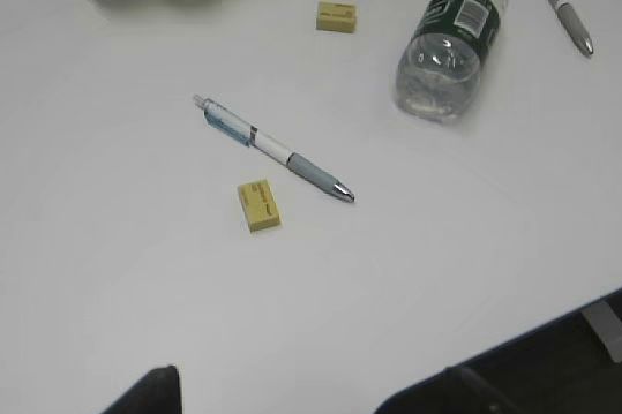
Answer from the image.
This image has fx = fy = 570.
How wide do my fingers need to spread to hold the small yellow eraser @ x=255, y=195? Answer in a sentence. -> To fit around the small yellow eraser @ x=255, y=195, the fingers should spread 2.1 cm.
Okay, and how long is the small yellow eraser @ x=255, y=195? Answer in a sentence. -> The longest measurement of the small yellow eraser @ x=255, y=195 is around 3.3 cm.
